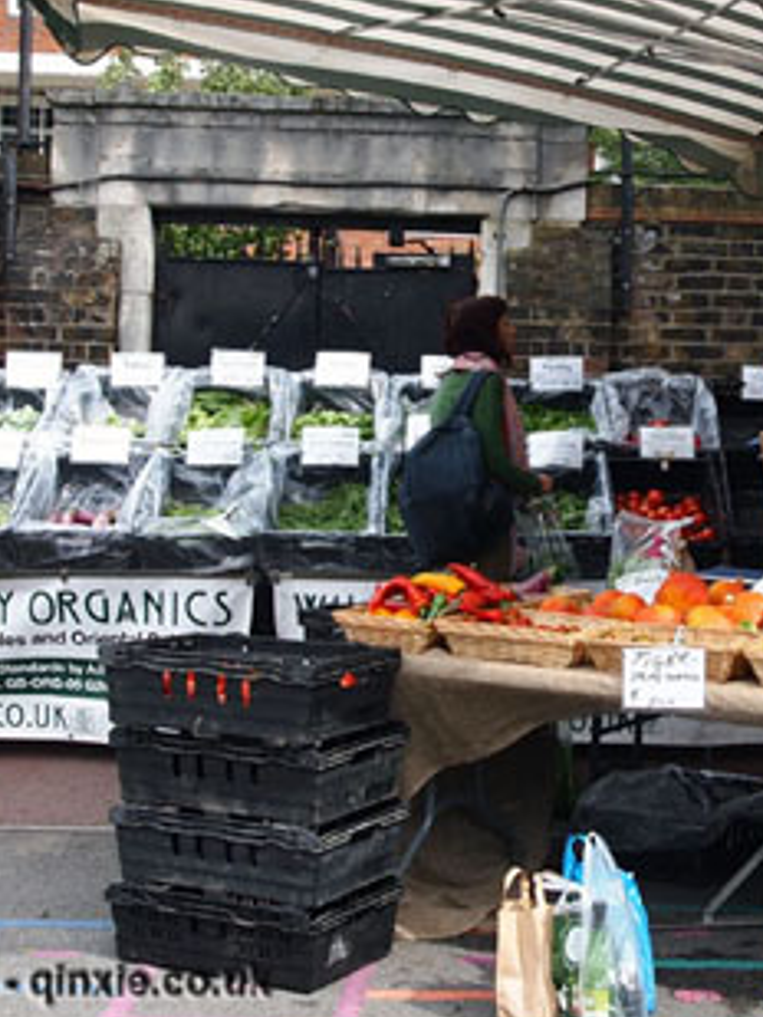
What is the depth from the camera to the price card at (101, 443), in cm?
823.4
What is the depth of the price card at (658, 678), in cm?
508.6
